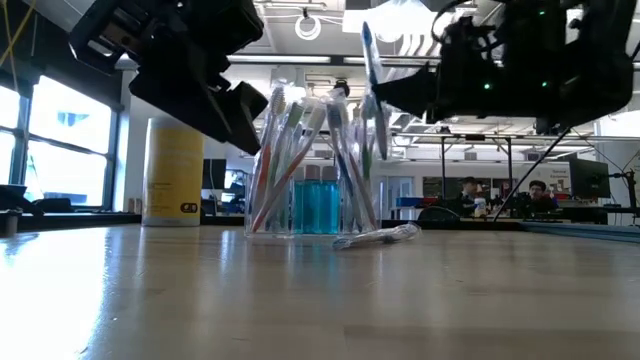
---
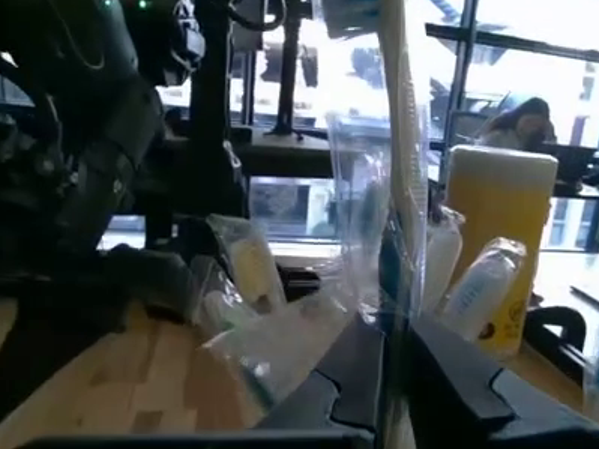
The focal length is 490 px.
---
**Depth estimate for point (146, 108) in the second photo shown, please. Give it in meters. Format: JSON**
{"estimate_m": 0.300}

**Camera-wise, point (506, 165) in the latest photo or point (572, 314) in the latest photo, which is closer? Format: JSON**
{"estimate": "point (506, 165) in the latest photo"}

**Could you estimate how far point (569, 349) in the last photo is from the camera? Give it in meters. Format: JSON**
{"estimate_m": 0.488}

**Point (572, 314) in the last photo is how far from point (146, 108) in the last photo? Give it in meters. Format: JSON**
{"estimate_m": 0.506}

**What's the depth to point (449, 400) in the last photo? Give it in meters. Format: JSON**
{"estimate_m": 0.066}

